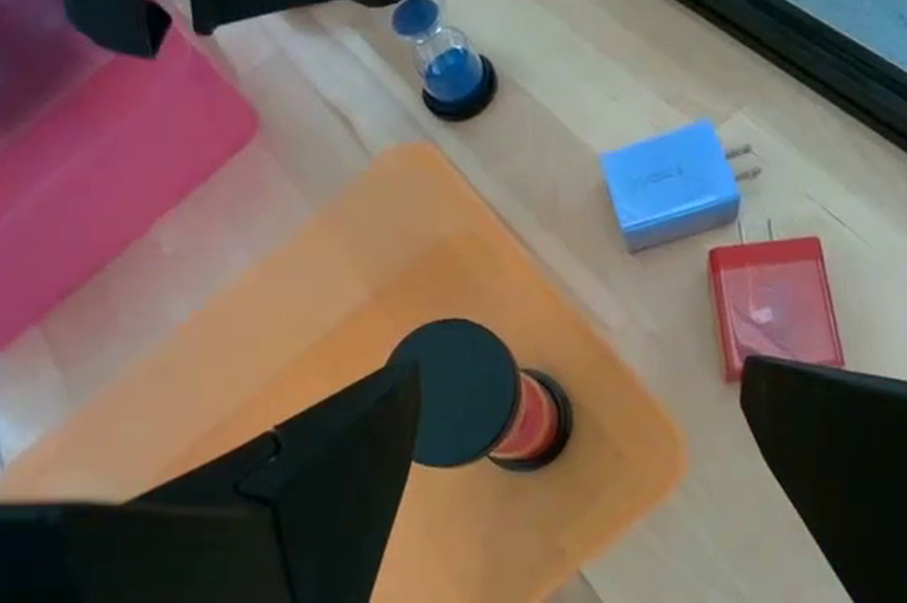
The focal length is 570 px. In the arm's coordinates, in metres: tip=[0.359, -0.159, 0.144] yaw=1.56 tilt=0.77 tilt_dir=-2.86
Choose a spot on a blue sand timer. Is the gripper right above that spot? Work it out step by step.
Blue sand timer: pixel (457, 70)
Spot straight below the gripper: (650, 453)
Offset right in the picture ≈ -0.091 m
Offset up in the picture ≈ 0.207 m
Picture right, in the arm's axes = (cos(yaw), sin(yaw)) = (cos(1.56), sin(1.56)) = (0.011, 1.000)
Picture up, in the arm's axes = (-sin(yaw), cos(yaw)) = (-1.000, 0.011)
Move = offset right * picture right + offset up * picture up = -0.091 * (0.011, 1.000) + 0.207 * (-1.000, 0.011) = (-0.208, -0.089) m
New position = tip + move = (0.359, -0.159) + (-0.208, -0.089) = (0.151, -0.248) m
Distance to move = sqrt((-0.208)^2 + (-0.089)^2) = 0.226 m
Lined up (within 0.02 m)? 0.226 >= 0.02, so no
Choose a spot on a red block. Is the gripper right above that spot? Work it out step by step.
Red block: pixel (775, 314)
Spot straight below the gripper: (650, 453)
Offset right in the picture ≈ 0.055 m
Offset up in the picture ≈ 0.052 m
Picture right, in the arm's axes = (cos(yaw), sin(yaw)) = (cos(1.56), sin(1.56)) = (0.011, 1.000)
Picture up, in the arm's axes = (-sin(yaw), cos(yaw)) = (-1.000, 0.011)
Move = offset right * picture right + offset up * picture up = 0.055 * (0.011, 1.000) + 0.052 * (-1.000, 0.011) = (-0.051, 0.056) m
New position = tip + move = (0.359, -0.159) + (-0.051, 0.056) = (0.308, -0.103) m
Distance to move = sqrt((-0.051)^2 + 0.056^2) = 0.076 m
Lined up (within 0.02 m)? 0.076 >= 0.02, so no
